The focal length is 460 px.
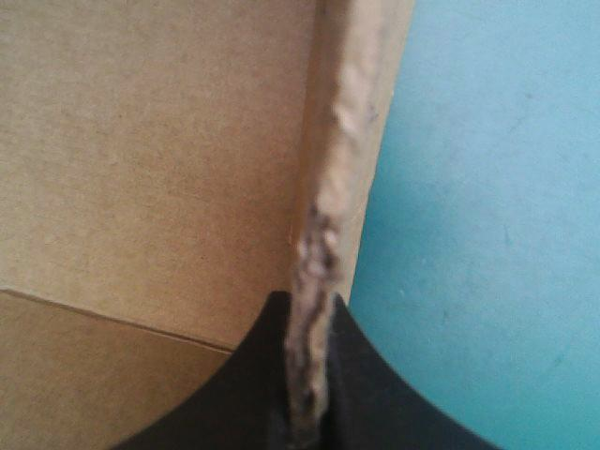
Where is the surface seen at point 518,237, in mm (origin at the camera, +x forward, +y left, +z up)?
(196, -92, -14)

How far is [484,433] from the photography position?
0.210m

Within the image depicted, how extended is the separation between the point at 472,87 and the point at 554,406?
0.465 feet

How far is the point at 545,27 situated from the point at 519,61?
16mm

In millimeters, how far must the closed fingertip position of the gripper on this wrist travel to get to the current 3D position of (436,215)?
100

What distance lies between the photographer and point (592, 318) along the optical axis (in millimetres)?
195

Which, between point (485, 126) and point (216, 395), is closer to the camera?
point (216, 395)

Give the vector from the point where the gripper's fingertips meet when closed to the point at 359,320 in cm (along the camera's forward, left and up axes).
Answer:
(8.8, -2.6, -2.1)

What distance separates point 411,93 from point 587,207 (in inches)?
3.37

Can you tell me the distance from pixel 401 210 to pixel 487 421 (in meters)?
0.102

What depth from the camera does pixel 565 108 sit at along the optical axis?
0.188 metres

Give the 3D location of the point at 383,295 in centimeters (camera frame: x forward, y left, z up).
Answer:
(20.7, -3.8, -4.1)

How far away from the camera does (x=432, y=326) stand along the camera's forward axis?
20.6 cm

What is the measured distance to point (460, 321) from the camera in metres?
0.203

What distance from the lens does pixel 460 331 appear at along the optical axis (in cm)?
20.4

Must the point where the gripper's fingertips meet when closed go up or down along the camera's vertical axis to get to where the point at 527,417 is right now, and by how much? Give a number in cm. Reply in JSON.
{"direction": "down", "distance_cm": 6.2}

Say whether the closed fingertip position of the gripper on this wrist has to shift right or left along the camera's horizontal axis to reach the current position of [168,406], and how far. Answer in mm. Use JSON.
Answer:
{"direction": "left", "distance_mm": 49}

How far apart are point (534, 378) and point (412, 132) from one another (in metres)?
0.119

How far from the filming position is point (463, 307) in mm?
203

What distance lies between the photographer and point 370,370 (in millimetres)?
82

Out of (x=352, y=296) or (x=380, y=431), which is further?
(x=352, y=296)

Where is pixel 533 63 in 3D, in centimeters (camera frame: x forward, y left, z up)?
(18.8, -9.5, 5.6)

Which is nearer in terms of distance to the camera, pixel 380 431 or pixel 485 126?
pixel 380 431

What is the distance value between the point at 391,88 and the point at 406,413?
152 mm

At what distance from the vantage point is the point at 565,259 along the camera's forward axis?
194 mm
